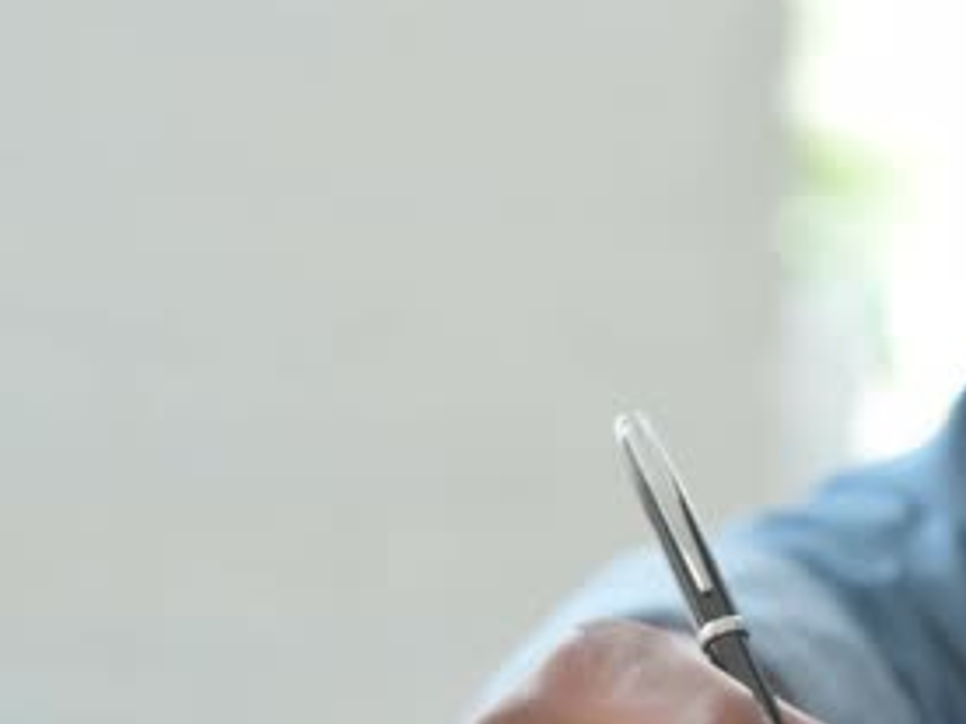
Please identify which of the surface at 806,680 and the pen clip is nearest the camera.
Answer: pen clip
Depth reading at the silver pen (inches)? Just the number.
Answer: 27.8
How far is the silver pen @ 726,645 to the pen clip @ 670,515 (inches)? Just the number.
Answer: 1.2
how far away is the surface at 880,494 from the camera in this shot
(Unit: inches) Just the number.
Answer: 41.3
Tell me how far it is between the surface at 936,508 and the surface at 806,680. (Unit: inches) Just the number.
Answer: 5.8
Depth reading at the surface at 936,508 (inches)? Just the number.
Answer: 41.4
Depth reading at the surface at 887,568 (inches)? Just the number.
Answer: 40.2
